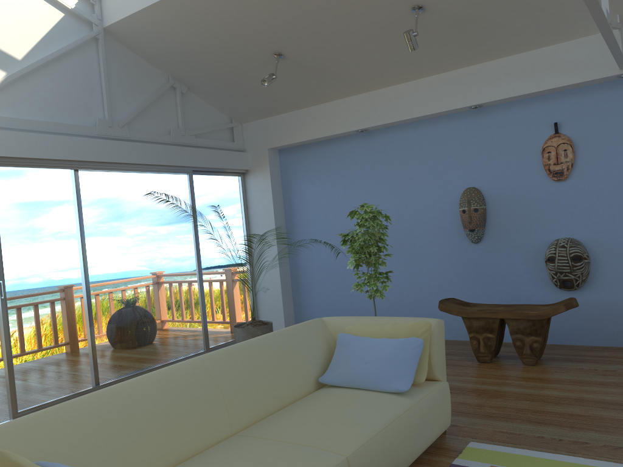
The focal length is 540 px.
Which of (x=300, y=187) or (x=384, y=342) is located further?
(x=300, y=187)

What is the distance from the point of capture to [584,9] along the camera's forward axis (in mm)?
4045

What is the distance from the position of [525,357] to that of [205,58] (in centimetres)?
393

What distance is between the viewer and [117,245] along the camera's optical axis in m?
4.94

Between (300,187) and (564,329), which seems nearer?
(564,329)

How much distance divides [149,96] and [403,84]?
252cm

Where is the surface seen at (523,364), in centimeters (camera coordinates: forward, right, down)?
(426, 167, 104)

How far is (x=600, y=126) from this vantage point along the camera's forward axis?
14.7 feet

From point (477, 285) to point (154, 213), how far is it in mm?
3213

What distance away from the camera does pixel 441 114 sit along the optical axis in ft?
16.9

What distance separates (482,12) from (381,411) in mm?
3222

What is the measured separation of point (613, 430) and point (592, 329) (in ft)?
6.29

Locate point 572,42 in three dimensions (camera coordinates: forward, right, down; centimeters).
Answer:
(438, 212, -155)

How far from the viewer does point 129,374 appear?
4948mm

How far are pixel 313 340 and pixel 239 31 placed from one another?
297 centimetres

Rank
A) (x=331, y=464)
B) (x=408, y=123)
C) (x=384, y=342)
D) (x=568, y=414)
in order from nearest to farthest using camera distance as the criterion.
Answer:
(x=331, y=464) < (x=384, y=342) < (x=568, y=414) < (x=408, y=123)

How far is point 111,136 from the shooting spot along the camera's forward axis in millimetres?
4943

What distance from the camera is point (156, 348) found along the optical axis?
5.22 m

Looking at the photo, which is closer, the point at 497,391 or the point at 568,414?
the point at 568,414

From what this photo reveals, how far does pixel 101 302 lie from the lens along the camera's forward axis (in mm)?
4769

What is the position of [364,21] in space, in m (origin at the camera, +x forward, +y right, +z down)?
(4.46, 0.44, -1.75)

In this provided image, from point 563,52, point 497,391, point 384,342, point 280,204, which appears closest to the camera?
point 384,342

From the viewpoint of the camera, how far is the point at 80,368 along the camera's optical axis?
4.56m
